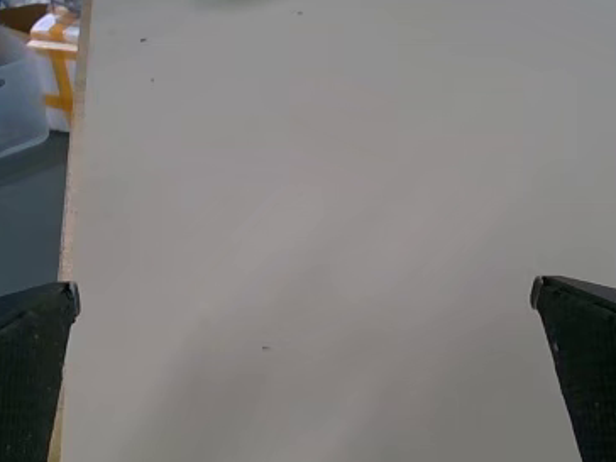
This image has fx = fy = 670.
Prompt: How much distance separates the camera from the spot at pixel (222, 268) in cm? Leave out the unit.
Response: 19.2

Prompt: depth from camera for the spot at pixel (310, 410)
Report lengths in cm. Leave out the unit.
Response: 15.5

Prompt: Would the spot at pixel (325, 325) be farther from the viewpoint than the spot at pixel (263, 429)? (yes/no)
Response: Yes

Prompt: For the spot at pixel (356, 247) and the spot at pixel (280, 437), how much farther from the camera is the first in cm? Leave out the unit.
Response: 5.3

